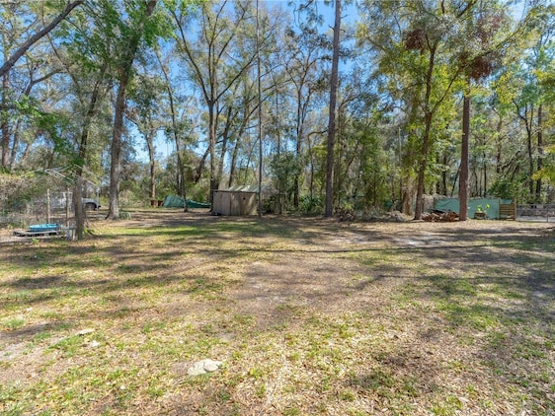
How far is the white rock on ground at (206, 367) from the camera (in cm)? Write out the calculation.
Endpoints: (186, 371), (222, 363)
True size ≈ 28.1 cm
Apparent size = √((222 − 186)² + (371 − 363)²) = 37 px
Focal length ≈ 290 px
Distance from the camera = focal length × true size / apparent size = 290 × 28.1 / 37 = 220.2 cm
